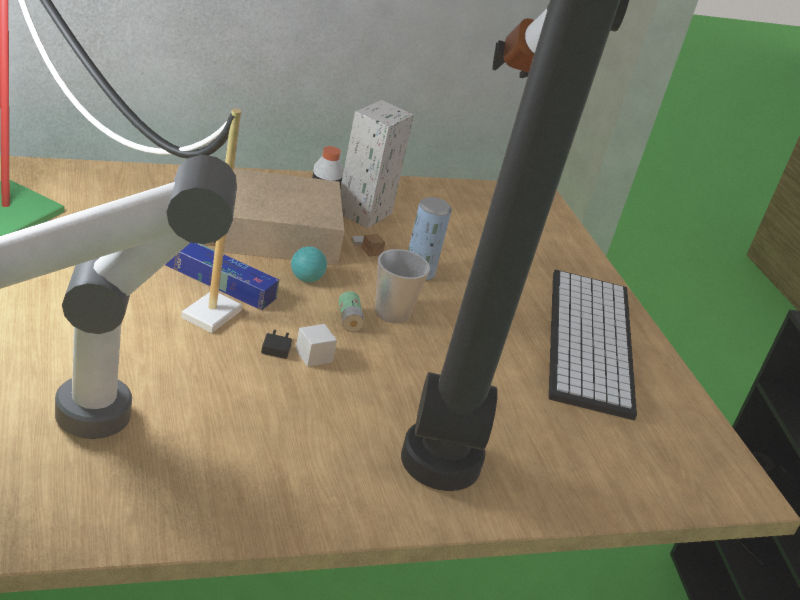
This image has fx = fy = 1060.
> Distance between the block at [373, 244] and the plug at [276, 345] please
34 cm.
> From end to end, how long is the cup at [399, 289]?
11 cm.
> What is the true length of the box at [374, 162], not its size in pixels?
21 cm.
